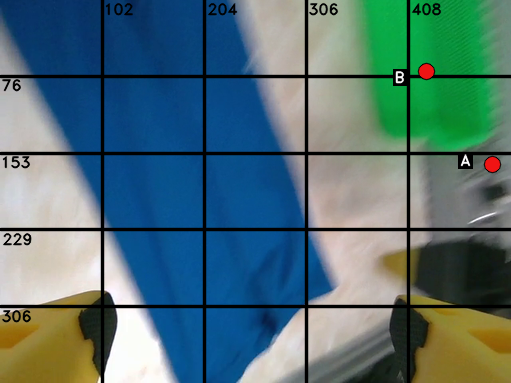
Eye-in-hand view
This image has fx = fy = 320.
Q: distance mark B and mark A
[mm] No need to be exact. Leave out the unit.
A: 219
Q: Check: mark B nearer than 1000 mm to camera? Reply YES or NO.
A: YES
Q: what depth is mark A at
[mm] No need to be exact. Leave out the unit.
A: 589
